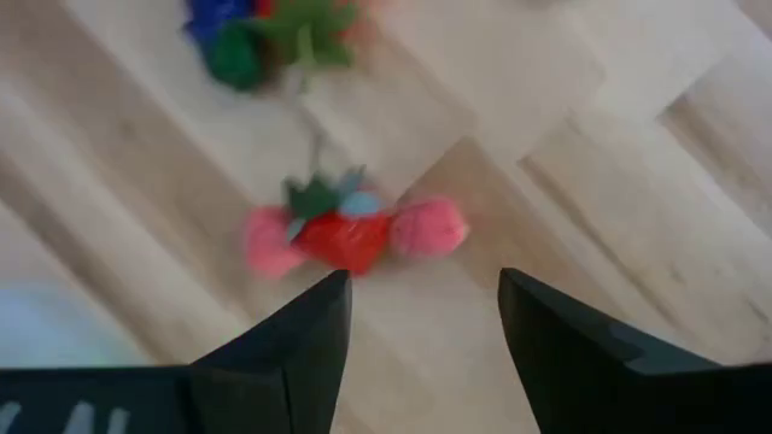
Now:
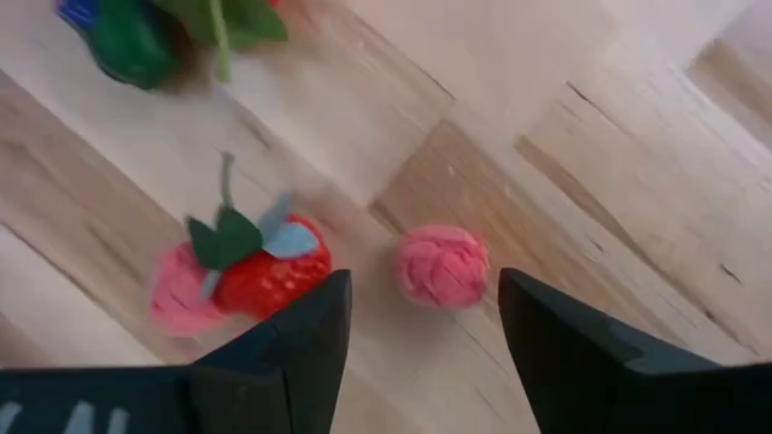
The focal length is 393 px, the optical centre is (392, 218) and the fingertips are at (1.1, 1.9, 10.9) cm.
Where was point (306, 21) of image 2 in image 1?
[363, 48]
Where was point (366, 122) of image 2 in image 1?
[405, 131]
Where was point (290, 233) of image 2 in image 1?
[360, 198]
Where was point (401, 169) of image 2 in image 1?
[427, 171]
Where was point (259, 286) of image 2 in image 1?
[333, 236]
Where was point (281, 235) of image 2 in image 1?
[354, 199]
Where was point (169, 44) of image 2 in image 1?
[259, 60]
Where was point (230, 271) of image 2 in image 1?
[312, 222]
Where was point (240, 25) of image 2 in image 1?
[321, 51]
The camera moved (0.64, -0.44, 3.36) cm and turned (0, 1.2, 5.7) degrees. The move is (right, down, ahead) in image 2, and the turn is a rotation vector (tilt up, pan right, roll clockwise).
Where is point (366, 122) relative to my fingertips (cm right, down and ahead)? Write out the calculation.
Same point in image 1: (405, 131)
Lens distortion: small
Without the rotation = (405, 131) rotated by (0, -1.2, -5.7) degrees = (388, 131)
Disparity in x = 388 - 366 = 22 px
Pixels from centre = 388 - 392 = -4 px
Depth = (focal length * move right - pixels from centre * move ahead) / disparity = (393 * 0.64 - (-4) * 3.36) / 22 = (251.52 - (-13.44)) / 22 = 264.96 / 22 = 12.0 cm
Right of the camera = (x - centre x) * depth / focal length = (366 - 392) * 12.0 / 393 = -0.8 cm
Down from the camera = (y - centre y) * depth / focal length = (122 - 218) * 12.0 / 393 = -2.9 cm
Offset = (right, down, depth) - fingertips = (-0.8, -2.9, 12.0) - (1.1, 1.9, 10.9) = (-1.9, -4.8, 1.1) cm
If I closed now, would that point be between the fingertips? no
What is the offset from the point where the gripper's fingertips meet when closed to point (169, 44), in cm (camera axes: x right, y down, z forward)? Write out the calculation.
Same point in image 1: (259, 60)
Lens distortion: small
Without the rotation = (259, 60) rotated by (0, -1.2, -5.7) degrees = (235, 73)
Disparity in x = 235 - 169 = 66 px
Pixels from centre = 235 - 392 = -157 px
Depth = (focal length * move right - pixels from centre * move ahead) / disparity = (393 * 0.64 - (-157) * 3.36) / 66 = (251.52 - (-527.52)) / 66 = 779.04 / 66 = 11.8 cm
Right of the camera = (x - centre x) * depth / focal length = (169 - 392) * 11.8 / 393 = -6.7 cm
Down from the camera = (y - centre y) * depth / focal length = (44 - 218) * 11.8 / 393 = -5.2 cm
Offset = (right, down, depth) - fingertips = (-6.7, -5.2, 11.8) - (1.1, 1.9, 10.9) = (-7.8, -7.1, 0.9) cm
If I closed now, would that point be between the fingertips? no
